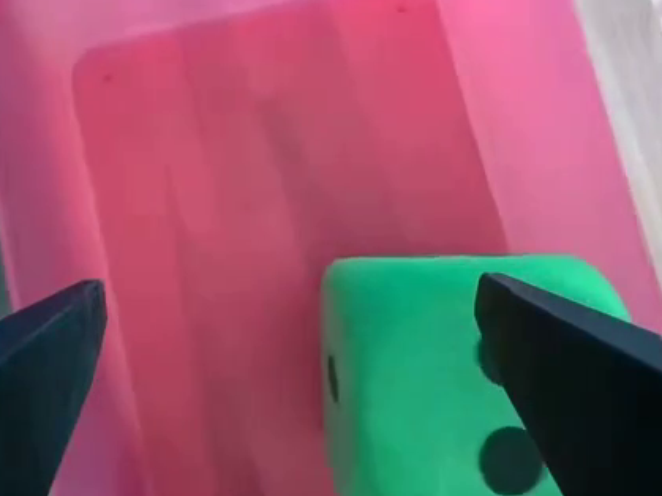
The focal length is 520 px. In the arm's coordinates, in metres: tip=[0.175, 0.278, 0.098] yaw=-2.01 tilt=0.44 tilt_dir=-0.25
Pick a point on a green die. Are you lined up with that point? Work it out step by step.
Green die: pixel (432, 444)
Where the gripper would land: (303, 281)
Offset right in the picture: about 0.032 m
Offset up in the picture: about -0.037 m
Picture right, in the arm's axes = (cos(yaw), sin(yaw)) = (cos(-2.01), sin(-2.01)) = (-0.425, -0.905)
Picture up, in the arm's axes = (-sin(yaw), cos(yaw)) = (0.905, -0.425)
Move = offset right * picture right + offset up * picture up = 0.032 * (-0.425, -0.905) + (-0.037) * (0.905, -0.425) = (-0.047, -0.013) m
Target = tip + move = (0.175, 0.278) + (-0.047, -0.013) = (0.128, 0.265) m
Distance to move = sqrt((-0.047)^2 + (-0.013)^2) = 0.049 m
Lined up (within 0.02 m)? 0.049 >= 0.02, so no
